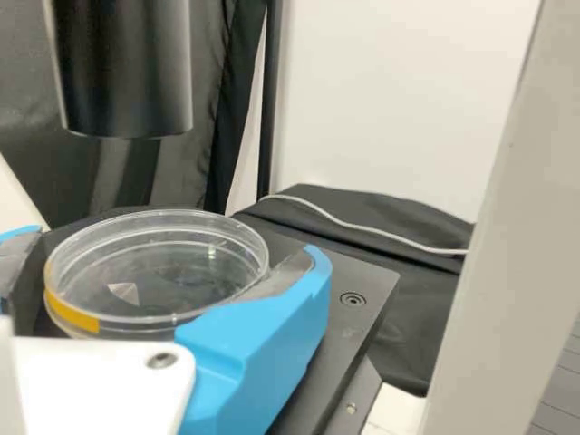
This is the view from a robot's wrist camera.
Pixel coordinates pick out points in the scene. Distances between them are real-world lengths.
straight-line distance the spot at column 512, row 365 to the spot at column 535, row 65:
6.6 cm.
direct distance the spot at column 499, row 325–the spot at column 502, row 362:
1.0 cm.
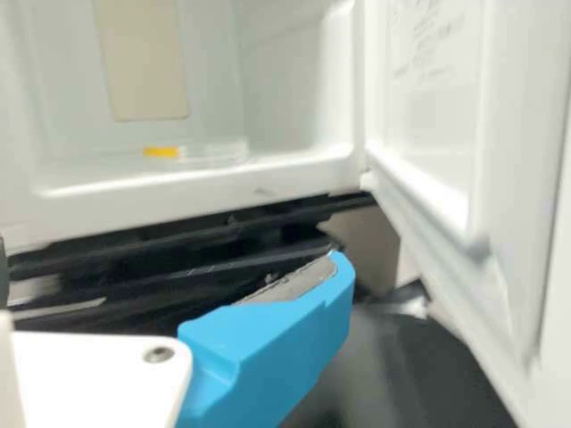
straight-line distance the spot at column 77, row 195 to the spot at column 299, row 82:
24.8 cm.
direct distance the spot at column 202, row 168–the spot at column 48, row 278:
14.1 cm.
